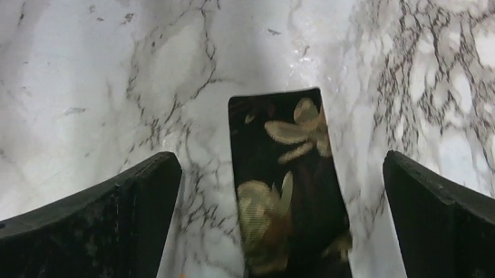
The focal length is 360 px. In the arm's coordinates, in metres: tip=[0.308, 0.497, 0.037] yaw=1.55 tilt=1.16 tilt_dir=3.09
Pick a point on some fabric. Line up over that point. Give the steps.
Fabric: pixel (315, 277)
Where the gripper would land: (277, 167)
Error right in the picture ≈ 0.016 m
Error up in the picture ≈ -0.048 m
Picture right, in the arm's axes = (cos(yaw), sin(yaw)) = (cos(1.55), sin(1.55)) = (0.021, 1.000)
Picture up, in the arm's axes = (-sin(yaw), cos(yaw)) = (-1.000, 0.021)
Move = error right × picture right + error up × picture up = 0.016 × (0.021, 1.000) + (-0.048) × (-1.000, 0.021) = (0.048, 0.015) m
Goal = tip + move = (0.308, 0.497) + (0.048, 0.015) = (0.356, 0.512) m
Distance to move = √(0.048² + 0.015²) = 0.050 m
Lined up already (within 0.02 m)? 0.050 ≥ 0.02, so no
